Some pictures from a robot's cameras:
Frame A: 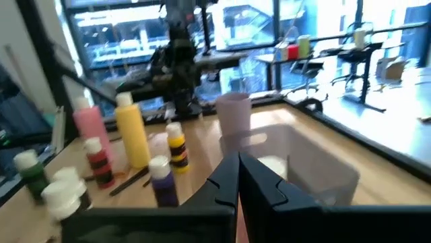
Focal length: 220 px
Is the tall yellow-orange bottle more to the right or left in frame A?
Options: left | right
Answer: left
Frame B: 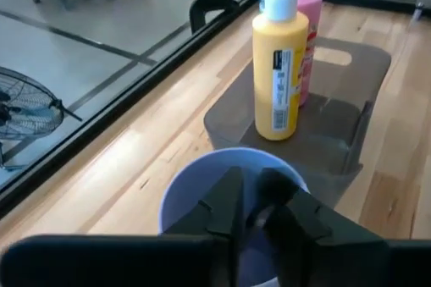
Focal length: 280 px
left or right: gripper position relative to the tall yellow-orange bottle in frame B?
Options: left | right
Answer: left
